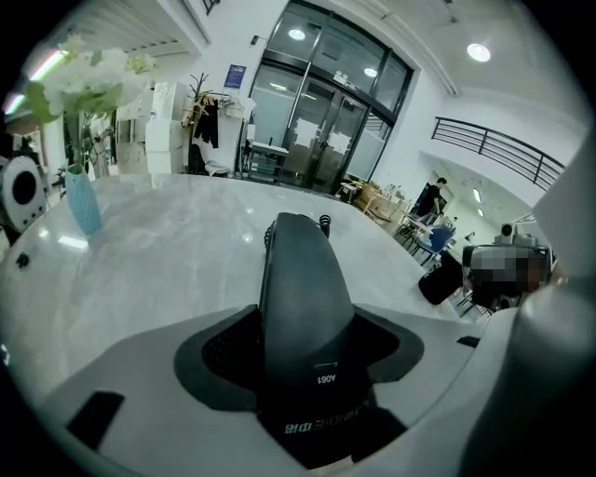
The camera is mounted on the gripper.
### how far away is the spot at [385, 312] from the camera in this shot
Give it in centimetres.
approx. 19.7cm

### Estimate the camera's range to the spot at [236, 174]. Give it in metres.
approx. 2.555m

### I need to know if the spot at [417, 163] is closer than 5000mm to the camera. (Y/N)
Y

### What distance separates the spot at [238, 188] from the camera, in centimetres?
approx. 42.5cm

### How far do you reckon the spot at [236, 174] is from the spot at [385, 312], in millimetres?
approx. 3082mm

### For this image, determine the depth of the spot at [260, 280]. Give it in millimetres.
approx. 187mm

